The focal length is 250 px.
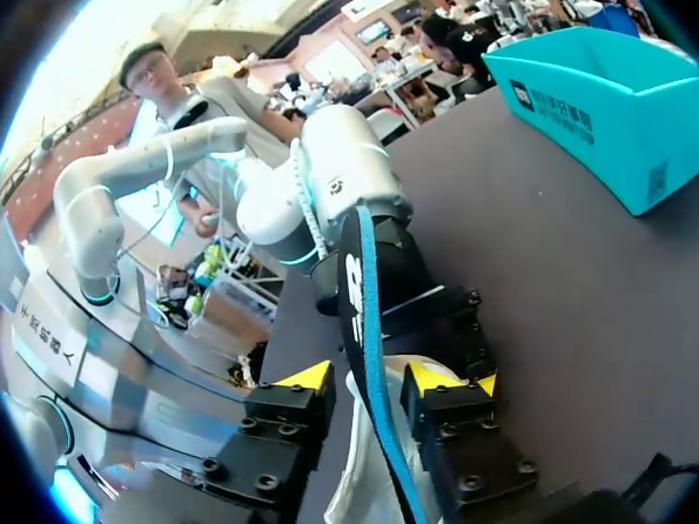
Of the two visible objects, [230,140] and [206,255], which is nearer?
[230,140]

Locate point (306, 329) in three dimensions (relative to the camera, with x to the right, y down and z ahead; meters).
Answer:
(-0.078, 0.119, 0.424)

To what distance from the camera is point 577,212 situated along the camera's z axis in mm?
186

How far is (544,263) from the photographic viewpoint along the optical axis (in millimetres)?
194

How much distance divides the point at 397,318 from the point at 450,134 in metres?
0.483

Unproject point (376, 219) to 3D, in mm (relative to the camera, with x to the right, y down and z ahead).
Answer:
(23, -38, 214)

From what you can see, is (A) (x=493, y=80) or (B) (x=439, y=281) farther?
(A) (x=493, y=80)

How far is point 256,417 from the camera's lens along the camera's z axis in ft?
0.241

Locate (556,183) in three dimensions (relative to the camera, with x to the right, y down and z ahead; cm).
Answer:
(26.1, -10.6, 22.3)

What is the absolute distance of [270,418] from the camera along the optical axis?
0.241ft

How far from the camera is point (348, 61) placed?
16.011 ft

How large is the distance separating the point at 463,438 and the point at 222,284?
2.095m

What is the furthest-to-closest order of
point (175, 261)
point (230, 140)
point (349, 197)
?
point (175, 261), point (230, 140), point (349, 197)

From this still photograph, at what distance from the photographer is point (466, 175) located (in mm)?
361

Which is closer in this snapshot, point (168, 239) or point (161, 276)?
point (168, 239)

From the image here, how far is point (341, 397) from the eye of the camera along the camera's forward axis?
0.281 meters

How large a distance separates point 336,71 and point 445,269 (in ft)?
22.543

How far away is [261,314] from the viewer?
6.907 feet

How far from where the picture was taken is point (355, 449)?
0.134 metres

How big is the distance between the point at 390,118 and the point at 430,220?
0.985 metres

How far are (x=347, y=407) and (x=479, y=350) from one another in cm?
18.7

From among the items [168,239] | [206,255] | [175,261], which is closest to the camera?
[168,239]

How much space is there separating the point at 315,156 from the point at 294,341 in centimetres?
31.8
